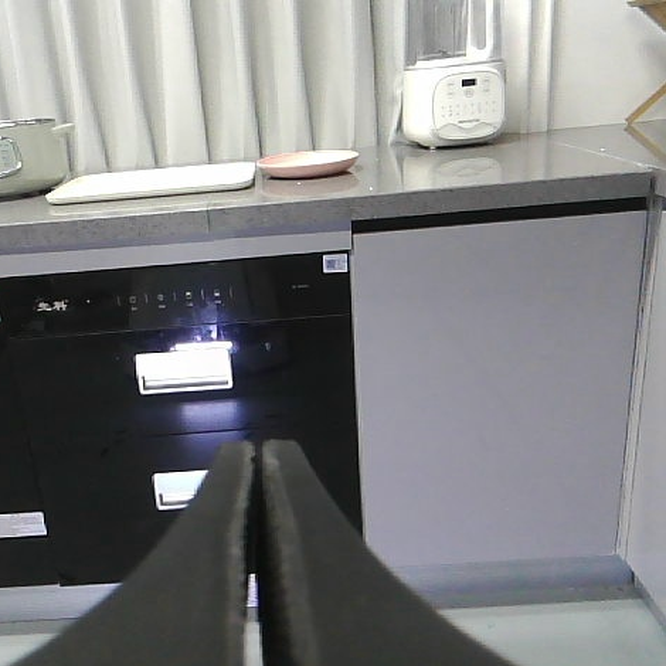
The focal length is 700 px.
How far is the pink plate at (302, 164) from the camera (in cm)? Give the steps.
Actual size ~ 17.6 cm
Endpoints: (260, 168), (354, 160)
Size in pixels = sqrt((354 - 260)**2 + (168 - 160)**2) = 94 px
Depth = focal length * actual size / size in pixels = 700 * 17.6 / 94 = 131.1 cm
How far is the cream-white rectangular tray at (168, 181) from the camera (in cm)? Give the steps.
Actual size ~ 38.1 cm
Endpoints: (51, 191), (254, 174)
Size in pixels = sqrt((254 - 51)**2 + (191 - 174)**2) = 204 px
Depth = focal length * actual size / size in pixels = 700 * 38.1 / 204 = 130.7 cm
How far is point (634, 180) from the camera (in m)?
1.077
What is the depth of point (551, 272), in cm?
114.1
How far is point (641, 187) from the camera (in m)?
1.081
